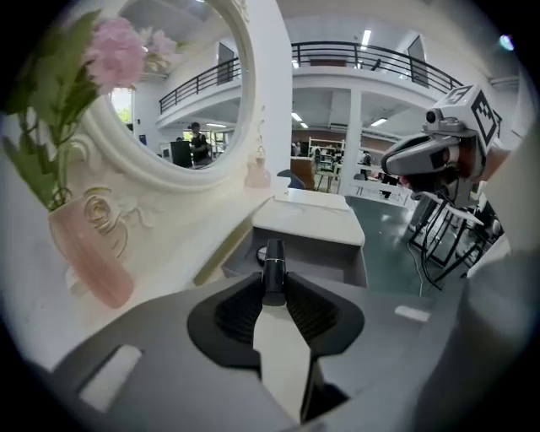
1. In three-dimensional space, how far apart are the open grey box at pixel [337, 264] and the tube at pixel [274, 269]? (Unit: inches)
8.5 in
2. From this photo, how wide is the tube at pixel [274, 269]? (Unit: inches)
0.8 in
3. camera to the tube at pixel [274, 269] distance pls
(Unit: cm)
10.4 cm
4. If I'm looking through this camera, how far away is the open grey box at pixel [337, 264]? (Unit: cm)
25.3 cm
